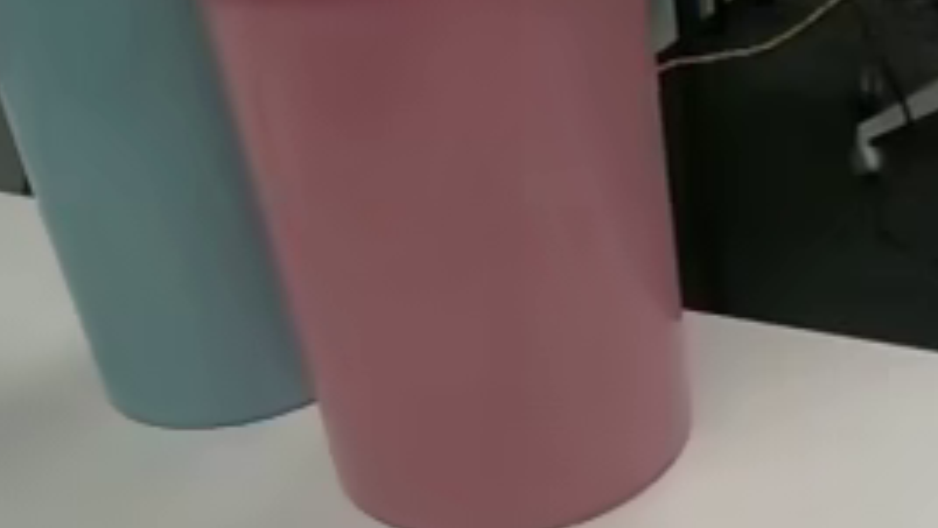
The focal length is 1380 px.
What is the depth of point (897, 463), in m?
0.496
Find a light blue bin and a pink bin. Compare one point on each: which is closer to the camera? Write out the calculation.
Light blue bin: pixel (110, 82), depth ≈ 54.3 cm
Pink bin: pixel (453, 138), depth ≈ 43.6 cm
Depths: 43.6 < 54.3
Closer: pink bin
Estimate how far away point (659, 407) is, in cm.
50.8
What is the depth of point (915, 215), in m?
2.333
